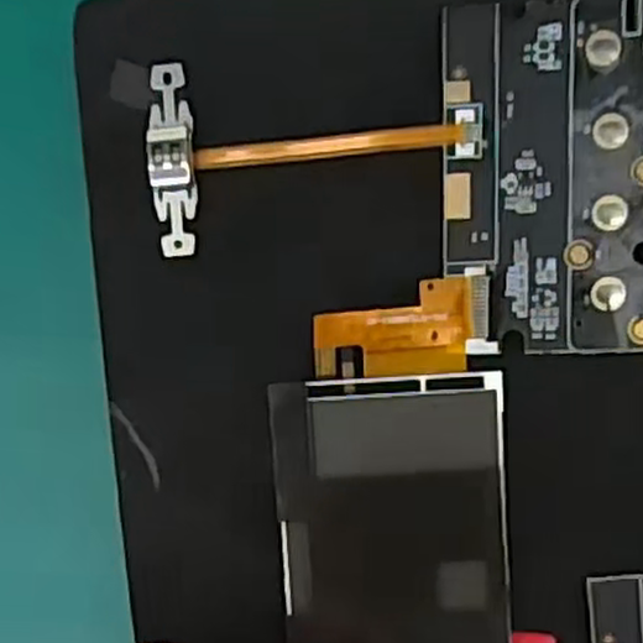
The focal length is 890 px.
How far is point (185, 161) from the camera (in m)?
0.160
